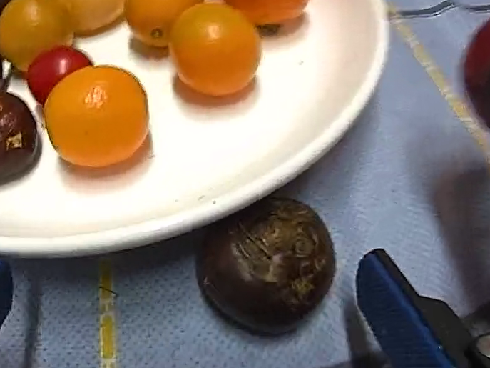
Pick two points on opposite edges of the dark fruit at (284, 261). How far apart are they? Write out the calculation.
Real size ≈ 4.1 cm
Edge pixels: (206, 301), (331, 238)
Size in the image = sqrt((331 - 206)^2 + (301 - 238)^2) = 140 px
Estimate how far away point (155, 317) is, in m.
0.130
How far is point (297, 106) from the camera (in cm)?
16.8
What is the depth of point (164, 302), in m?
0.133
